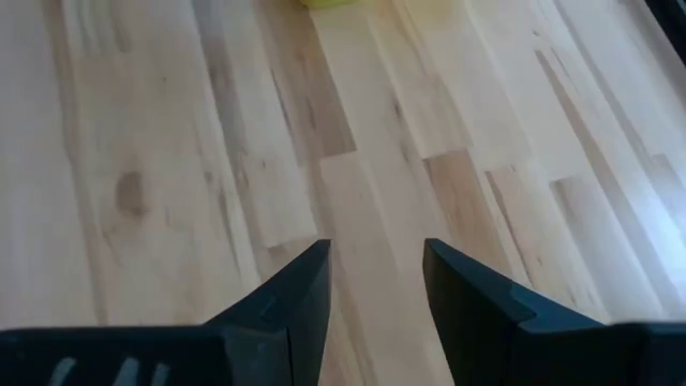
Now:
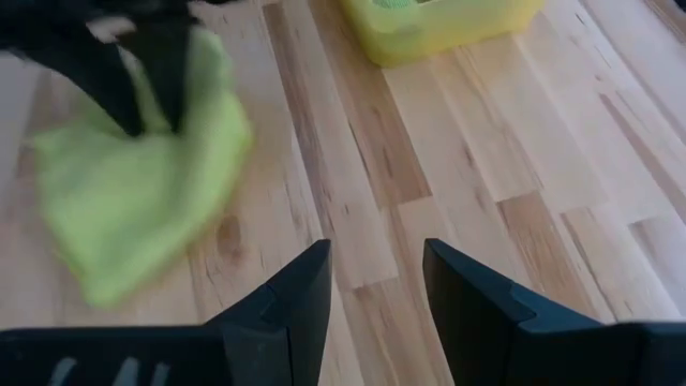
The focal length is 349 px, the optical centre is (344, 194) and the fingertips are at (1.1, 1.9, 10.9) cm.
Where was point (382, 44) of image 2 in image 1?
out of view
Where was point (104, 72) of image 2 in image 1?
out of view
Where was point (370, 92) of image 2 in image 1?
[295, 36]
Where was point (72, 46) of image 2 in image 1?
out of view
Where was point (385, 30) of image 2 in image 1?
out of view
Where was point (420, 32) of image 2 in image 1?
out of view
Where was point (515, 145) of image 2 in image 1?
[446, 99]
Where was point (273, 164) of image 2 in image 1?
[183, 113]
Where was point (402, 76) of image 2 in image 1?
[332, 18]
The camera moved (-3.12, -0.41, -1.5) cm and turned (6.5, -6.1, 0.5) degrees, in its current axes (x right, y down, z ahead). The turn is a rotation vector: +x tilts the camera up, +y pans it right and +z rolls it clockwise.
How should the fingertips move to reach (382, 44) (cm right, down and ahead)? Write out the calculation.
In image 1: out of view, so can't triangulate
Depth ≈ 28.9 cm
Right of the camera = (x − centre x) × depth ÷ focal length = (382 − 344) × 28.9 ÷ 349 = 3.1 cm
Down from the camera = (y − centre y) × depth ÷ focal length = (44 − 194) × 28.9 ÷ 349 = -12.4 cm
Offset = (right, down, depth) − fingertips = (3.1, -12.4, 28.9) − (1.1, 1.9, 10.9) = (2.0, -14.3, 18.0) cm
Between the fingers? no
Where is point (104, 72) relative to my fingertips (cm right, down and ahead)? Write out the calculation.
In image 1: out of view, so can't triangulate
Depth ≈ 22.7 cm
Right of the camera ≈ -15.9 cm
Down from the camera ≈ -8.1 cm
Offset = (right, down, depth) − fingertips = (-15.9, -8.1, 22.7) − (1.1, 1.9, 10.9) = (-17.0, -10.0, 11.8) cm
Between the fingers? no
